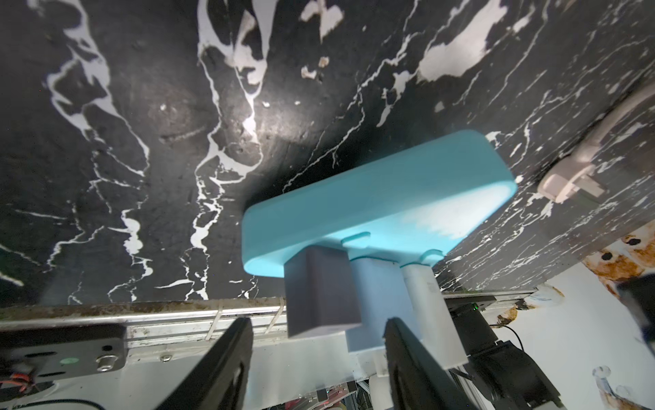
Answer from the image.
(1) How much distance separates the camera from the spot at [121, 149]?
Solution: Around 3.7 inches.
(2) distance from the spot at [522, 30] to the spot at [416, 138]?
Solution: I'd say 2.4 inches.
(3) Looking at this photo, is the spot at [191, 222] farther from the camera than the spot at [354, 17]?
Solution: yep
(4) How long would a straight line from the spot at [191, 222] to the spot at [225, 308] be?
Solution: roughly 4.3 inches
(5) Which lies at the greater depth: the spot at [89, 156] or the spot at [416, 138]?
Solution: I'd go with the spot at [416, 138].
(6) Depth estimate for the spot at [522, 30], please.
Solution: That's 4.2 inches.
